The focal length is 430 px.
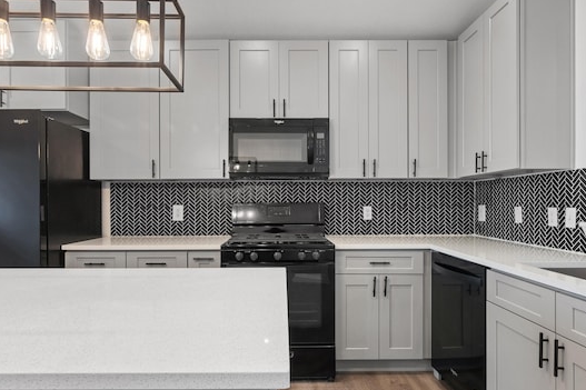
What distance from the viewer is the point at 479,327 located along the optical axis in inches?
88.2

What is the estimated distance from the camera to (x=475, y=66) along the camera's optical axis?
111 inches

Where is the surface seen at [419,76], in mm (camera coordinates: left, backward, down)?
(-930, -3222, -874)

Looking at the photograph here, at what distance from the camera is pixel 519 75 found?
2307 millimetres

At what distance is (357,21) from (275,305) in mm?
2356

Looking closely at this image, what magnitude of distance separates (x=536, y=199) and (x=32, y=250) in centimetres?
308

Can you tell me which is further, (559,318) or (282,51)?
(282,51)

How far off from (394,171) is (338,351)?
4.44 ft

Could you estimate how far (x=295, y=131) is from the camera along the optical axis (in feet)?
10.2

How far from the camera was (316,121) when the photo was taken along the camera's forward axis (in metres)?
3.14

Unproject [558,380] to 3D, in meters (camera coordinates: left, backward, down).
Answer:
(-1.00, -1.64, 0.70)

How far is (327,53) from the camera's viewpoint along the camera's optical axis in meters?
3.19

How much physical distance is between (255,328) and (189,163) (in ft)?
7.77

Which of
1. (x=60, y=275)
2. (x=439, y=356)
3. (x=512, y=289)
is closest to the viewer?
(x=60, y=275)

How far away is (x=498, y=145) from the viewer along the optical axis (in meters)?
2.50

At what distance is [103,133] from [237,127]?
3.25 ft

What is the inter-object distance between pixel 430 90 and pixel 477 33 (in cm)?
54

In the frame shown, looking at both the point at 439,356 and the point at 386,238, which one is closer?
the point at 439,356

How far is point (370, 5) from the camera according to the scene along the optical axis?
2706 millimetres

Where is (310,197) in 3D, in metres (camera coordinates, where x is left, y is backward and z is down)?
(-0.14, -3.46, 0.02)

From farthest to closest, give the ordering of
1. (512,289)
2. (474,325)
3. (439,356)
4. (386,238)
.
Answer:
(386,238), (439,356), (474,325), (512,289)

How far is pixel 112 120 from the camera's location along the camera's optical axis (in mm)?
3109

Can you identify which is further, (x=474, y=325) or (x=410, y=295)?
(x=410, y=295)
